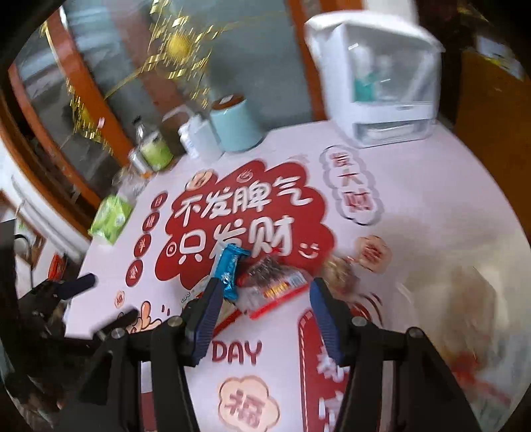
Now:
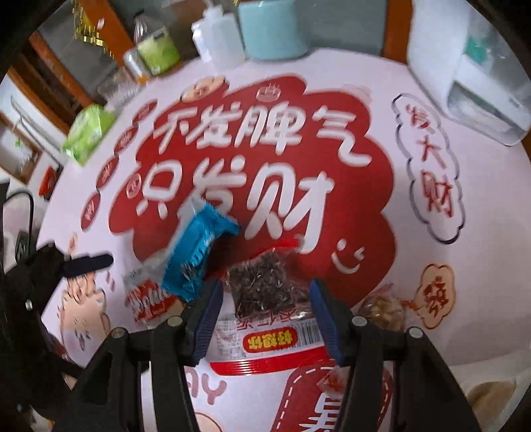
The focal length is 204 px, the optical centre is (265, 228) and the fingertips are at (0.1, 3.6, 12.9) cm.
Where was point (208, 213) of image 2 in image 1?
[231, 248]
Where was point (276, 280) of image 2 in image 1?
[273, 266]
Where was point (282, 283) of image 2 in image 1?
[276, 266]
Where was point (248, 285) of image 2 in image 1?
[260, 273]
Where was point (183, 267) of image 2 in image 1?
[222, 277]
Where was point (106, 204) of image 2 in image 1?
[150, 265]
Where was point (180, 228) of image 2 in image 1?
[215, 261]
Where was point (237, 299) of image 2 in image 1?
[256, 282]
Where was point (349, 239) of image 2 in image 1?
[307, 242]
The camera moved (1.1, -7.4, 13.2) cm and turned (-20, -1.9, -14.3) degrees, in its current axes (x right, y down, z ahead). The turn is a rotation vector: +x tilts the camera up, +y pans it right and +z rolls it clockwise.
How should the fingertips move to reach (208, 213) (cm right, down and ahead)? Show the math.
Same point in image 1: (231, 248)
Lens distortion: small
With the camera's turn undone = (231, 248) rotated by (20, 1.9, 14.3) degrees = (242, 168)
Shift in y = 168 - 213 = -45 px
Pixels from centre = 168 - 228 = -60 px
Depth = (focal length * move down - pixels from centre * move ahead) / shift = (204 * (-7.4) - (-60) * 13.2) / (-45) = (-1509.6 - (-792)) / (-45) = -717.6 / (-45) = 15.9 cm
Right of the camera = (x - centre x) * depth / focal length = (208 - 265) * 15.9 / 204 = -4.4 cm
Down from the camera = (y - centre y) * depth / focal length = (213 - 228) * 15.9 / 204 = -1.2 cm
From the fingertips = (right, down, depth) - fingertips = (-4.4, -1.2, 15.9) - (0.1, 3.6, 12.9) = (-4.5, -4.8, 3.0) cm
Would the fingertips close on that exact spot? no
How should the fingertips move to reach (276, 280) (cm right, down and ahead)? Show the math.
Same point in image 1: (273, 266)
Lens distortion: small
With the camera's turn undone = (273, 266) rotated by (20, 1.9, 14.3) degrees = (279, 196)
Shift in y = 196 - 280 = -84 px
Pixels from centre = 196 - 228 = -32 px
Depth = (focal length * move down - pixels from centre * move ahead) / shift = (204 * (-7.4) - (-32) * 13.2) / (-84) = (-1509.6 - (-422.4)) / (-84) = -1087.2 / (-84) = 12.9 cm
Right of the camera = (x - centre x) * depth / focal length = (276 - 265) * 12.9 / 204 = 0.7 cm
Down from the camera = (y - centre y) * depth / focal length = (280 - 228) * 12.9 / 204 = 3.3 cm
From the fingertips = (right, down, depth) - fingertips = (0.7, 3.3, 12.9) - (0.1, 3.6, 12.9) = (0.6, -0.3, 0.0) cm
Would the fingertips close on that exact spot? yes
